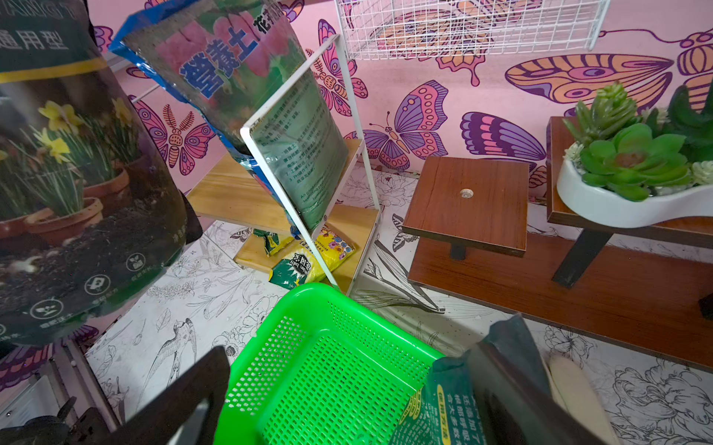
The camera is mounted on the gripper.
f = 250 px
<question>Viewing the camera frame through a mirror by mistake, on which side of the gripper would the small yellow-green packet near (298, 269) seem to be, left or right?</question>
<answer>right</answer>
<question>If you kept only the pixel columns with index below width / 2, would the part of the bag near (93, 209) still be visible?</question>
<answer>yes</answer>
